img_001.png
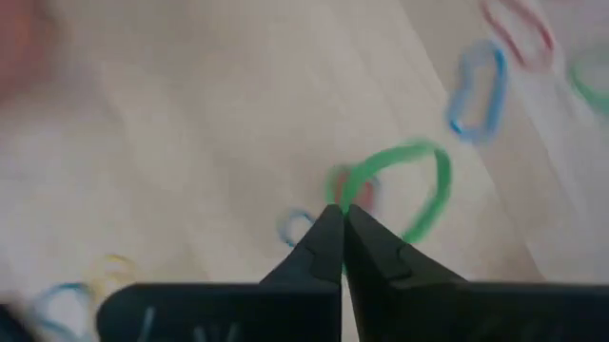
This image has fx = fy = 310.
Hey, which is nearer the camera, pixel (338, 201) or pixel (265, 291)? pixel (265, 291)
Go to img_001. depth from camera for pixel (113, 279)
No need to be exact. ~25cm
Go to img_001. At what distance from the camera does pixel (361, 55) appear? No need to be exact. ~24cm
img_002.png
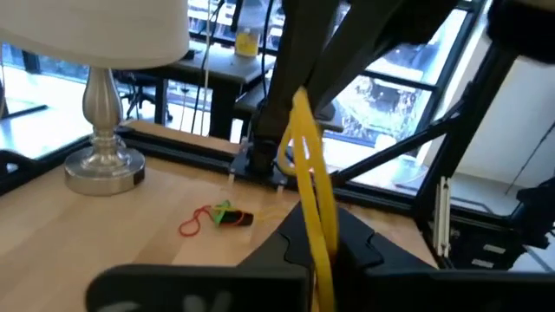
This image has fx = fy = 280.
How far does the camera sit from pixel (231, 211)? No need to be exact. ~48cm
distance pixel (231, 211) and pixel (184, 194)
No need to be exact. ~11cm
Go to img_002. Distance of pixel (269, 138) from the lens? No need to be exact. ~56cm
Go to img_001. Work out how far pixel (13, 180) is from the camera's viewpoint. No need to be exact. ~24cm
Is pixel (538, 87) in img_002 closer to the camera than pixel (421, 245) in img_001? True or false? false
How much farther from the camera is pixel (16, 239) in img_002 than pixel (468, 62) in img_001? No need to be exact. 12cm
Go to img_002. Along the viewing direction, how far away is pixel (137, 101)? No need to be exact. ~296cm
